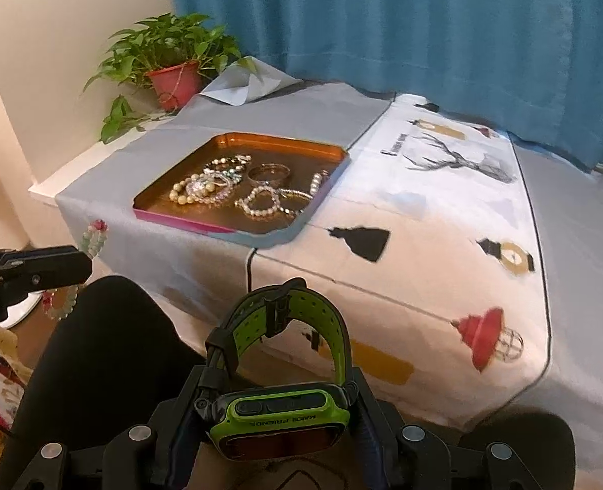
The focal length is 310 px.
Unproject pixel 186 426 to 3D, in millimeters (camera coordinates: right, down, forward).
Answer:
(-31, 49, 71)

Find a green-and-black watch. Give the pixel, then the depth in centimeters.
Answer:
[279,414], 7.7 centimeters

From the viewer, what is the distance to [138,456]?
5.4 centimetres

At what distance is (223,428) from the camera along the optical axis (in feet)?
0.25

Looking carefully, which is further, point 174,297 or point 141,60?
point 141,60

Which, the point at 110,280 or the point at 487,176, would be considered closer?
the point at 110,280

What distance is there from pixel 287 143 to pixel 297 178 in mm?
113

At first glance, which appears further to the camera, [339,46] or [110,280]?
[339,46]

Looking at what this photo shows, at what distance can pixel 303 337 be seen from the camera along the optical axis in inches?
13.52

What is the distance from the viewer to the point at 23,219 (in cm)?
92.4

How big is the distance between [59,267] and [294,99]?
29.29 inches

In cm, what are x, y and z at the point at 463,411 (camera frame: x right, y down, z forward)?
(19.0, 17.9, 28.3)

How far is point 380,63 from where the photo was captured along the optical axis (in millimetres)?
670

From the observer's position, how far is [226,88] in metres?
0.75

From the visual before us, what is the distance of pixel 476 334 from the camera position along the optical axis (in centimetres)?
23.6

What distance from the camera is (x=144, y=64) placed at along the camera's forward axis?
25.13 inches

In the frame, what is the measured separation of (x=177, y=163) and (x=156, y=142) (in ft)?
0.67

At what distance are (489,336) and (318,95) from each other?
0.73m
